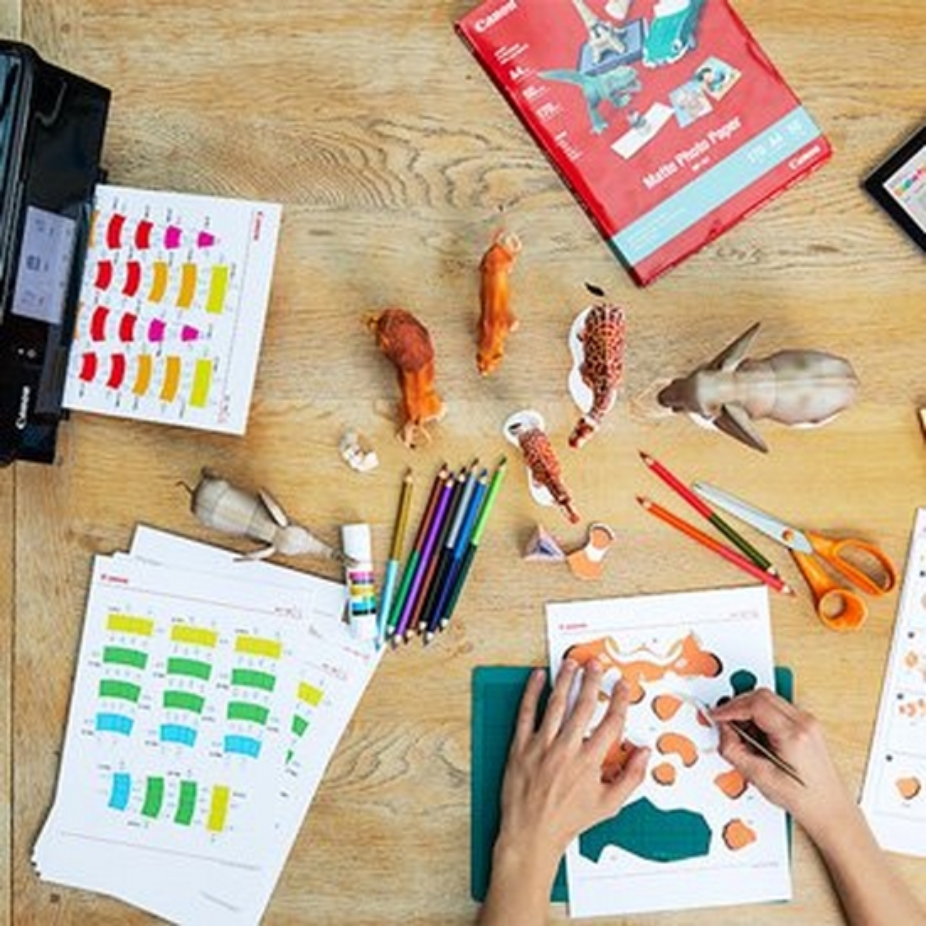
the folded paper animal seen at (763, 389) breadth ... 0.4 ft.
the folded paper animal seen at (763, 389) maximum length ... 0.6 ft.
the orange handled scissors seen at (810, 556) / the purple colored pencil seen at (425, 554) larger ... The orange handled scissors.
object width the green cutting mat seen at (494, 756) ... 0.8 ft.
